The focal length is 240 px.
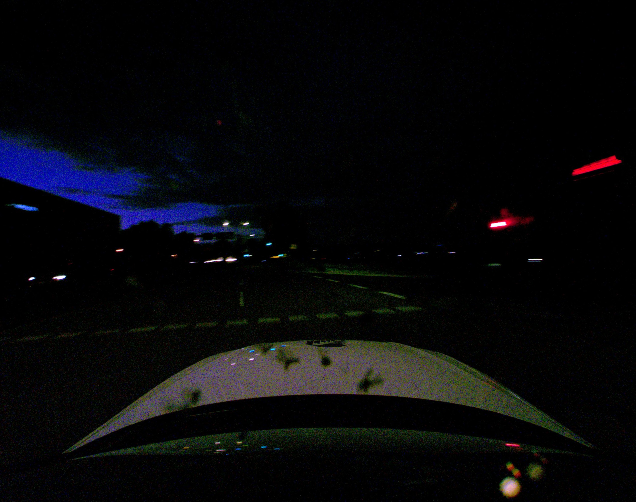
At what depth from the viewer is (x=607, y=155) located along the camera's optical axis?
3.96 metres

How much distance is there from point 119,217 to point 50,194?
78.8 ft

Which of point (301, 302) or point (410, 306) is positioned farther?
point (301, 302)

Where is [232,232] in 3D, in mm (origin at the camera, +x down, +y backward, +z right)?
(-3889, -56523, -21324)

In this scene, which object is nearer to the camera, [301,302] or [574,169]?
[574,169]

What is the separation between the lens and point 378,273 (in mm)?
15432

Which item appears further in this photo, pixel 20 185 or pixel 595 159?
pixel 20 185

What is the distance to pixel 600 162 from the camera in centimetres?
388

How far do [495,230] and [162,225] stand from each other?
254ft

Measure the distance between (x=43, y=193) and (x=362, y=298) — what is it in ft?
220

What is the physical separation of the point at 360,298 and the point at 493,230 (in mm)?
9092

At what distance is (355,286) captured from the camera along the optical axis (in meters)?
10.7

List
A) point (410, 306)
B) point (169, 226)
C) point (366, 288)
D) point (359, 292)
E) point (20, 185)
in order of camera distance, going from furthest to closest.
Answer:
point (169, 226)
point (20, 185)
point (366, 288)
point (359, 292)
point (410, 306)

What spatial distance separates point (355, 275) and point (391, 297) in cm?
848

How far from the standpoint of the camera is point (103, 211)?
62.7 meters

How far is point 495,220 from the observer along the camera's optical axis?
40.5 feet

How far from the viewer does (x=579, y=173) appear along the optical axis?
13.2ft

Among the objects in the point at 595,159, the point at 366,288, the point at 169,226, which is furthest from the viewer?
the point at 169,226

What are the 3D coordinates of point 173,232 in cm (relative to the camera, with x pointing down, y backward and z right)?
(-484, -6798, -4265)

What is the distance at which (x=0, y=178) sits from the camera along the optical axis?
37617mm

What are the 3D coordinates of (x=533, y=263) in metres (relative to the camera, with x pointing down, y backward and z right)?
(0.82, -14.18, 12.58)

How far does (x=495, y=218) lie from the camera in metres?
12.4

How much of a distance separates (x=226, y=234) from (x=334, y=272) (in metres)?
43.7
